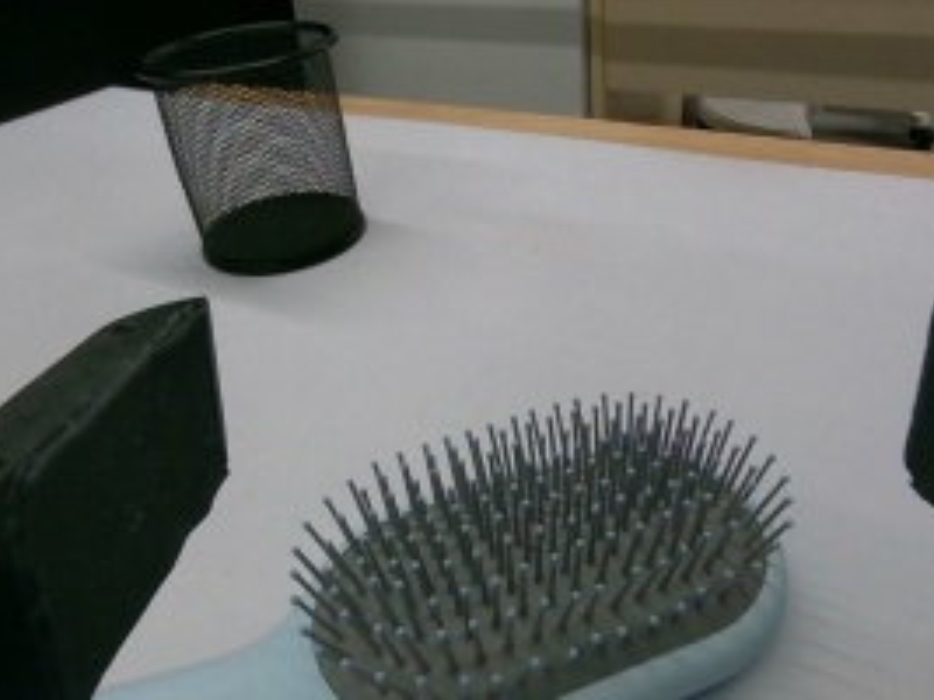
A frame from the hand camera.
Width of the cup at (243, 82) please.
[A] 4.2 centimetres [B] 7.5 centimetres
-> [B]
